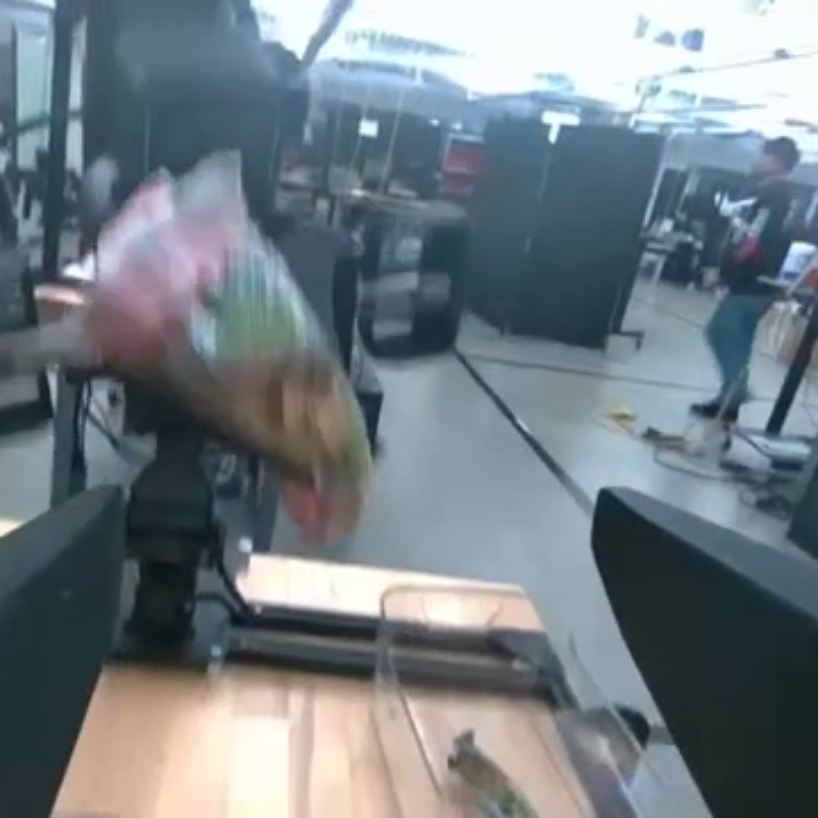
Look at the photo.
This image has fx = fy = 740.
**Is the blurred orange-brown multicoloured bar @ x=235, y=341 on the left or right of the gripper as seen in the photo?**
left

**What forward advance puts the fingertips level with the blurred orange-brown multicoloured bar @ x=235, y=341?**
102 mm

